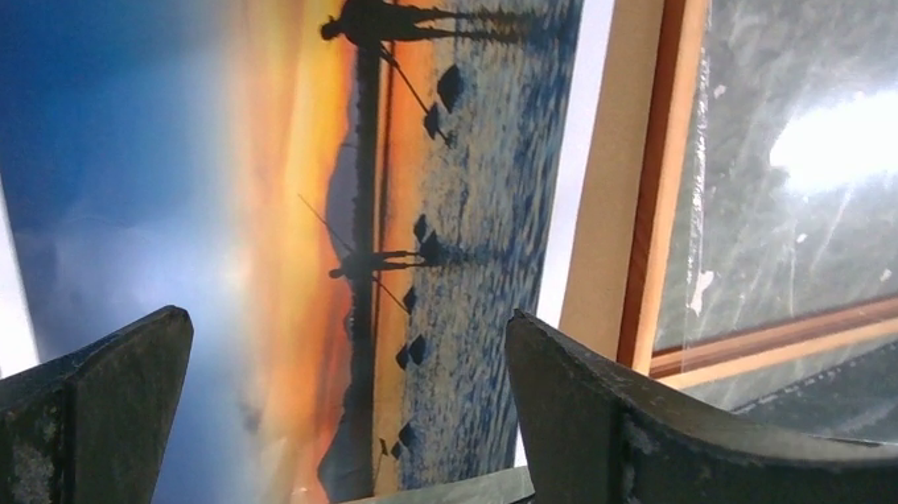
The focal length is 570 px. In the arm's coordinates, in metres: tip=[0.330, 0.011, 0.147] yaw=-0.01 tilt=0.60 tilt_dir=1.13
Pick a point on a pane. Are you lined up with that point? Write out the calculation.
Pane: pixel (803, 224)
Where the gripper would land, going straight down: (278, 195)
Offset right in the image ≈ 0.355 m
Offset up in the image ≈ -0.043 m
Image right, in the arm's axes = (cos(yaw), sin(yaw)) = (cos(-0.01), sin(-0.01)) = (1.000, -0.010)
Image up, in the arm's axes = (-sin(yaw), cos(yaw)) = (0.010, 1.000)
Move = offset right × image right + offset up × image up = 0.355 × (1.000, -0.010) + (-0.043) × (0.010, 1.000) = (0.355, -0.047) m
Target = tip + move = (0.330, 0.011) + (0.355, -0.047) = (0.685, -0.036) m
Distance to move = √(0.355² + (-0.047)²) = 0.358 m
Lined up (within 0.02 m)? 0.358 ≥ 0.02, so no
